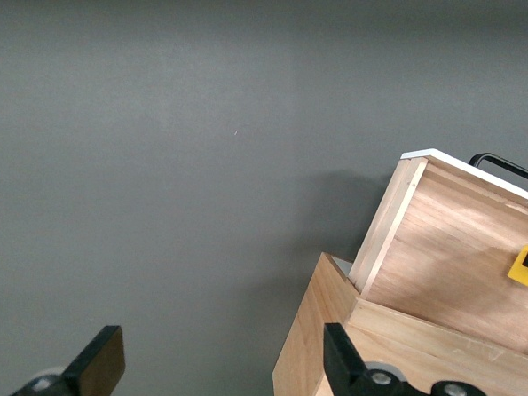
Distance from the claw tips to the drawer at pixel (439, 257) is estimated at 436 millimetres.
